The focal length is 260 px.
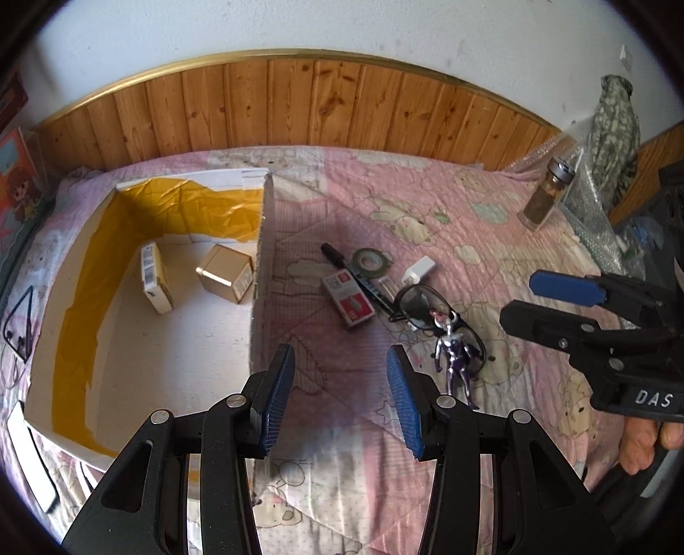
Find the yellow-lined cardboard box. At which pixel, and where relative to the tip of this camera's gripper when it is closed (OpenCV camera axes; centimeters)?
[141, 342], offset (-23.7, 3.7, 11.7)

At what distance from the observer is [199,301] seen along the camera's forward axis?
0.958 ft

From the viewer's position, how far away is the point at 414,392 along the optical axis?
8.2 cm

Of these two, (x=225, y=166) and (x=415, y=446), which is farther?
(x=225, y=166)

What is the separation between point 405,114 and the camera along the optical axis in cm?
49.2

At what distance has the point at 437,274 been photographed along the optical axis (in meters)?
0.366

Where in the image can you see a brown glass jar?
[545,201]

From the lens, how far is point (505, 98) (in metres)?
0.443

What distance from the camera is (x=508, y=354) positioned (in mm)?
299

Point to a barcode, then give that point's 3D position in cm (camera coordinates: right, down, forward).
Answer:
[150, 270], at (-21.5, -1.4, 24.7)

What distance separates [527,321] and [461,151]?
2.132 ft

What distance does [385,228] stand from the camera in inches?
15.76

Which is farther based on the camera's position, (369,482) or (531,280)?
(369,482)

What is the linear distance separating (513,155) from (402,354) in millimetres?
799

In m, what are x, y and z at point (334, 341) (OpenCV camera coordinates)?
(-0.005, 0.065, 0.289)

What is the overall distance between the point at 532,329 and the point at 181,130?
658 mm

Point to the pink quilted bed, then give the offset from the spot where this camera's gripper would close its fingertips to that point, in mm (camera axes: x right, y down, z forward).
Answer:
(428, 205), offset (169, -180, 332)

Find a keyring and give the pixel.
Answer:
(458, 363)

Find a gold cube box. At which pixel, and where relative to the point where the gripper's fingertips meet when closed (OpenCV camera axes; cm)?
(225, 273), offset (-12.3, -4.5, 13.8)

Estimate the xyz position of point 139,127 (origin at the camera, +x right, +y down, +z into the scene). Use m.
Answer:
(-0.450, -0.352, 0.388)

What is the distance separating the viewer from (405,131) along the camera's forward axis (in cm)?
53.0

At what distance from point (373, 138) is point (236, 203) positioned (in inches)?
15.66

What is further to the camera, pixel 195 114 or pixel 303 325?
pixel 195 114
